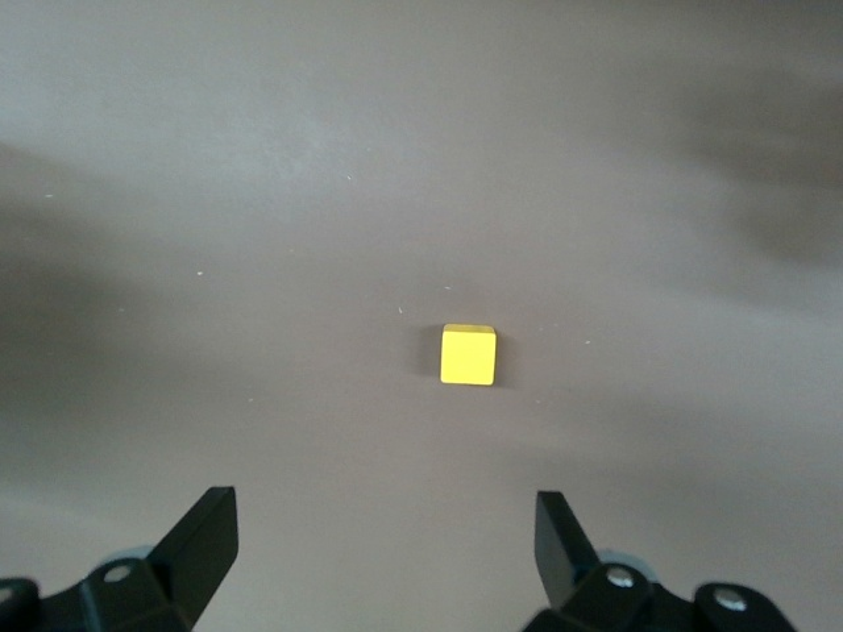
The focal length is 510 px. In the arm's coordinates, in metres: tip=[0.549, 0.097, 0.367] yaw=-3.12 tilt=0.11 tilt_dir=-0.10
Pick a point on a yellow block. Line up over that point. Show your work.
Yellow block: at (469, 345)
Where the gripper would land: (448, 346)
Error right in the picture ≈ 0.020 m
Error up in the picture ≈ 0.001 m
Picture right, in the arm's axes = (cos(yaw), sin(yaw)) = (cos(-3.12), sin(-3.12)) = (-1.000, -0.022)
Picture up, in the arm's axes = (-sin(yaw), cos(yaw)) = (0.022, -1.000)
Move = error right * picture right + error up * picture up = 0.020 * (-1.000, -0.022) + 0.001 * (0.022, -1.000) = (-0.020, -0.001) m
New position = tip + move = (0.549, 0.097) + (-0.020, -0.001) = (0.529, 0.096) m
Length of the move = sqrt((-0.020)^2 + (-0.001)^2) = 0.02002 m
Lined up before the move (within 0.02 m)? 0.02002 >= 0.02, so no
